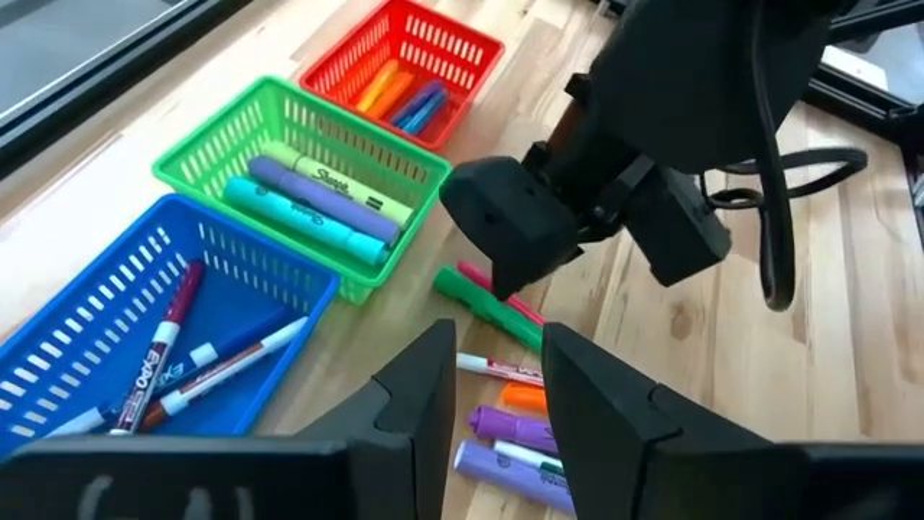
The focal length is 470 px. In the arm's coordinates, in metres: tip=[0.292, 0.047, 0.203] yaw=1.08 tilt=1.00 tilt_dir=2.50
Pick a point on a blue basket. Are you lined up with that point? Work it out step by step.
Blue basket: pixel (75, 351)
Where the gripper would land if lowered straight down: (404, 498)
Gap right in the picture ≈ -0.178 m
Gap up in the picture ≈ 0.056 m
Picture right, in the arm's axes = (cos(yaw), sin(yaw)) = (cos(1.08), sin(1.08)) = (0.471, 0.882)
Picture up, in the arm's axes = (-sin(yaw), cos(yaw)) = (-0.882, 0.471)
Move = gap right * picture right + gap up * picture up = -0.178 * (0.471, 0.882) + 0.056 * (-0.882, 0.471) = (-0.133, -0.131) m
Goal = tip + move = (0.292, 0.047) + (-0.133, -0.131) = (0.159, -0.084) m
Distance to move = sqrt((-0.133)^2 + (-0.131)^2) = 0.187 m
Lined up (within 0.02 m)? 0.187 >= 0.02, so no
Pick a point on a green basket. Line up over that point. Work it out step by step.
Green basket: pixel (275, 113)
Where the gripper would land if lowered straight down: (404, 498)
Gap right in the picture ≈ -0.120 m
Gap up in the picture ≈ 0.242 m
Picture right, in the arm's axes = (cos(yaw), sin(yaw)) = (cos(1.08), sin(1.08)) = (0.471, 0.882)
Picture up, in the arm's axes = (-sin(yaw), cos(yaw)) = (-0.882, 0.471)
Move = gap right * picture right + gap up * picture up = -0.120 * (0.471, 0.882) + 0.242 * (-0.882, 0.471) = (-0.270, 0.008) m
Goal = tip + move = (0.292, 0.047) + (-0.270, 0.008) = (0.022, 0.055) m
Distance to move = sqrt((-0.270)^2 + 0.008^2) = 0.270 m
Lined up already (within 0.02 m)? 0.270 >= 0.02, so no
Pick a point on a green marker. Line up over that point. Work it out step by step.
Green marker: pixel (451, 282)
Where the gripper would land if lowered straight down: (404, 498)
Gap right in the picture ≈ 0.019 m
Gap up in the picture ≈ 0.134 m
Picture right, in the arm's axes = (cos(yaw), sin(yaw)) = (cos(1.08), sin(1.08)) = (0.471, 0.882)
Picture up, in the arm's axes = (-sin(yaw), cos(yaw)) = (-0.882, 0.471)
Move = gap right * picture right + gap up * picture up = 0.019 * (0.471, 0.882) + 0.134 * (-0.882, 0.471) = (-0.109, 0.080) m
Goal = tip + move = (0.292, 0.047) + (-0.109, 0.080) = (0.183, 0.127) m
Distance to move = sqrt((-0.109)^2 + 0.080^2) = 0.135 m
Lined up already (within 0.02 m)? 0.135 >= 0.02, so no
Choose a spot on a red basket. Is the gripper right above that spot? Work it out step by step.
Red basket: pixel (438, 48)
Where the gripper would land if lowered straight down: (404, 498)
Gap right in the picture ≈ -0.005 m, after correcting for the viewing angle (in raw pixels, the point is right of the landing spot)
Gap up in the picture ≈ 0.361 m
Picture right, in the arm's axes = (cos(yaw), sin(yaw)) = (cos(1.08), sin(1.08)) = (0.471, 0.882)
Picture up, in the arm's axes = (-sin(yaw), cos(yaw)) = (-0.882, 0.471)
Move = gap right * picture right + gap up * picture up = -0.005 * (0.471, 0.882) + 0.361 * (-0.882, 0.471) = (-0.321, 0.166) m
Goal = tip + move = (0.292, 0.047) + (-0.321, 0.166) = (-0.029, 0.213) m
Distance to move = sqrt((-0.321)^2 + 0.166^2) = 0.361 m
Lined up (within 0.02 m)? 0.361 >= 0.02, so no
